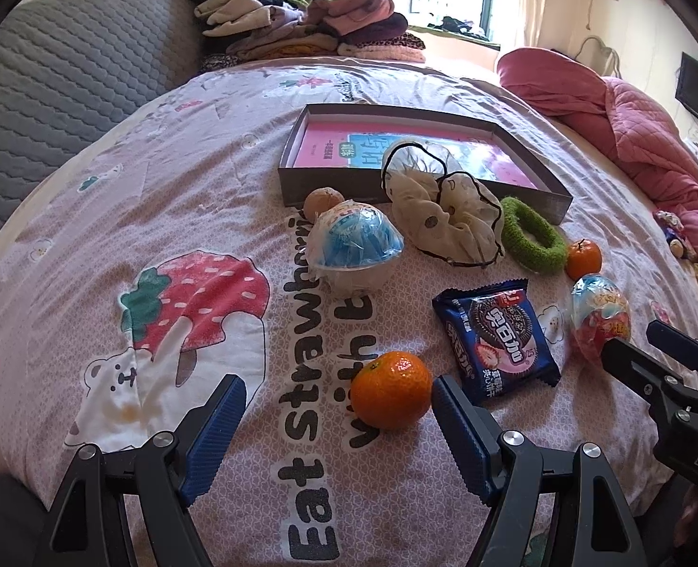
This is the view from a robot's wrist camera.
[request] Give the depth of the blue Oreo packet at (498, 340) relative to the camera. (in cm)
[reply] ~14.5 centimetres.
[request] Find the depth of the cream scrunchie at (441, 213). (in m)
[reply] ~0.184 metres.
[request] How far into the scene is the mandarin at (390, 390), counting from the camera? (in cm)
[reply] ~12.0 centimetres.
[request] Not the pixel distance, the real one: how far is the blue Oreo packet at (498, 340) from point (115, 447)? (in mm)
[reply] ~229 millimetres.
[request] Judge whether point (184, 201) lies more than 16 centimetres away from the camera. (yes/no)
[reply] Yes.
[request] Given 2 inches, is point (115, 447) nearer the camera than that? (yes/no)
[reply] No.
